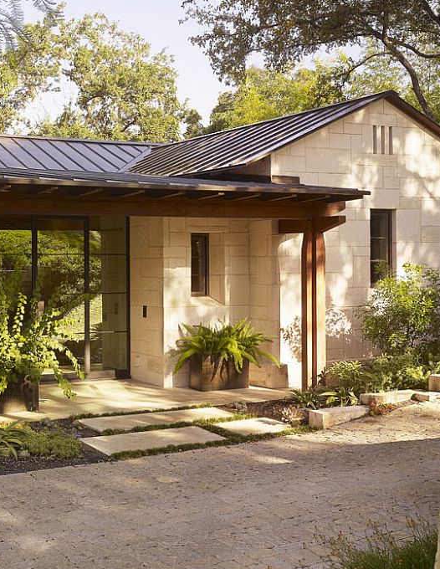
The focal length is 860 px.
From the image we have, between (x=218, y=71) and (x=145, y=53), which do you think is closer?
(x=218, y=71)

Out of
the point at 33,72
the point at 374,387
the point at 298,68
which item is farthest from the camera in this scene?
the point at 298,68

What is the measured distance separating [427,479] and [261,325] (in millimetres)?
6054

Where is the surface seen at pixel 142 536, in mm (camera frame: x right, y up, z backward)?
(-586, -1922, -6409)

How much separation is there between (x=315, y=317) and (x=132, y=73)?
2418cm

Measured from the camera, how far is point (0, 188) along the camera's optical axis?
32.0 feet

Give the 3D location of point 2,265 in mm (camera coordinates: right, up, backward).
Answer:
(-3322, 292, -12945)

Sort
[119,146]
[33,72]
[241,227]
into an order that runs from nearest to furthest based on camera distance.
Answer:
[241,227], [119,146], [33,72]

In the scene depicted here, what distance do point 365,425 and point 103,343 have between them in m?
5.23

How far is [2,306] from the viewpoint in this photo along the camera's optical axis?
10994 millimetres

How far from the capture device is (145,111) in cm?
3531

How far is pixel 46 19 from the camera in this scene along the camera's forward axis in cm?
266

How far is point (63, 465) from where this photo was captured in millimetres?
8576

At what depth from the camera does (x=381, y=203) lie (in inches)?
571

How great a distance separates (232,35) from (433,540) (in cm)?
1838

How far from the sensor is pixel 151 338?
1356cm

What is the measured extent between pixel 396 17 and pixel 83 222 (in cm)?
1070

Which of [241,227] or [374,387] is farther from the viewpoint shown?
[241,227]

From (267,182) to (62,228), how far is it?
3307 millimetres

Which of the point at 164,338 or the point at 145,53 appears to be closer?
the point at 164,338

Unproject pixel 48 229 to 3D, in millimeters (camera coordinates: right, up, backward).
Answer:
(-2717, 866, -13455)

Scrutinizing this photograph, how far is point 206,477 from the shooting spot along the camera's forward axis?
8208 mm

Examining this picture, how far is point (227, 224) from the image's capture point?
1399 cm
